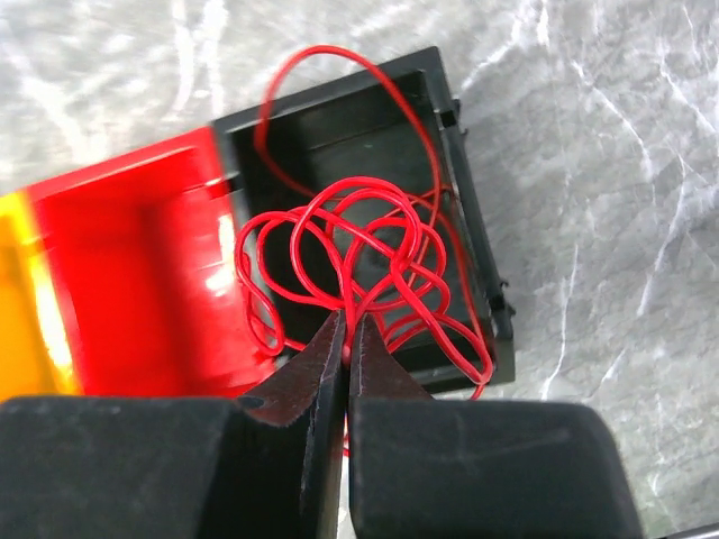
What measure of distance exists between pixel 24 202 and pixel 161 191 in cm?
7.3

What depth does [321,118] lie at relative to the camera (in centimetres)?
23.5

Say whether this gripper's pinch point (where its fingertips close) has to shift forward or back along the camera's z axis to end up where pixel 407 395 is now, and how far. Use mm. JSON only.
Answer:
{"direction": "back", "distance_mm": 70}

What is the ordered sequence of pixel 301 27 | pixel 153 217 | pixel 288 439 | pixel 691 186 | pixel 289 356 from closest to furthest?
pixel 288 439
pixel 289 356
pixel 691 186
pixel 301 27
pixel 153 217

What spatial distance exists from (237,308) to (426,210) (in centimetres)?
14.9

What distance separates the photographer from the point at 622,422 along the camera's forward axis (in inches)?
10.90

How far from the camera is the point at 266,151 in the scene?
0.243 meters

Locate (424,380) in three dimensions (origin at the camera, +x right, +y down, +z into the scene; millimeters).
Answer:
(32, 64, 250)

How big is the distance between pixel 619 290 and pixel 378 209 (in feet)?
0.522

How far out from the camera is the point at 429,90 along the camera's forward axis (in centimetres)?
20.4

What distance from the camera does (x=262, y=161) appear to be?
24.4 cm

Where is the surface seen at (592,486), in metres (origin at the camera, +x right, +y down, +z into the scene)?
(0.015, 0.015, 0.030)

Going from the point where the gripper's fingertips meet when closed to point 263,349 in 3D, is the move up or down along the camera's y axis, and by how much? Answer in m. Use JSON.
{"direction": "down", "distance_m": 0.024}

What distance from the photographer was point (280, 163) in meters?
0.265

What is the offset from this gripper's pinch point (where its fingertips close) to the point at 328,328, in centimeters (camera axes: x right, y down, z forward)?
(-0.6, -0.1, -2.4)

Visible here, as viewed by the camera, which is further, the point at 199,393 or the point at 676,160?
the point at 199,393

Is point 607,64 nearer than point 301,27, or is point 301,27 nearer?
point 607,64

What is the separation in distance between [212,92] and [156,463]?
321 millimetres

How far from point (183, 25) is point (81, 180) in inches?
5.57

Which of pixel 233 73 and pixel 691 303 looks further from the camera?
pixel 233 73

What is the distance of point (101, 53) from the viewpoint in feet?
1.045

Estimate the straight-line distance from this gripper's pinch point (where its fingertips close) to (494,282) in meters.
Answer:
0.087

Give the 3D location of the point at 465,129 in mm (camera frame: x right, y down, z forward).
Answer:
(62, -87, 279)

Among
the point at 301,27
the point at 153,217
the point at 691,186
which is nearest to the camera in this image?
the point at 691,186

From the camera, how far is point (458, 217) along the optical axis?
0.213m

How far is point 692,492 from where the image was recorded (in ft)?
0.896

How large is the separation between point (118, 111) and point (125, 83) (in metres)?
0.021
